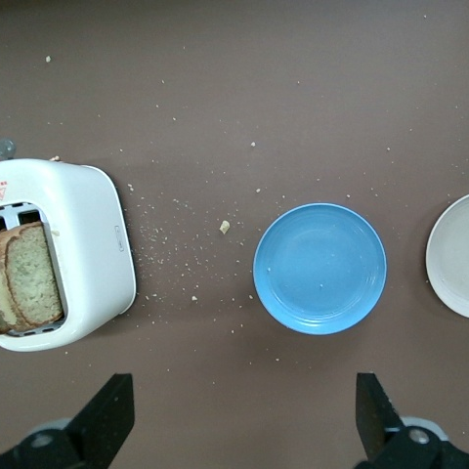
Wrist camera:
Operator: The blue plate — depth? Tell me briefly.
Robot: 22.7 inches or so.
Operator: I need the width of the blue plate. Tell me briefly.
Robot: Approximately 7.8 inches.
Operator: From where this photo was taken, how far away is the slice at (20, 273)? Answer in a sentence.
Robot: It's roughly 14.8 inches from the lens.
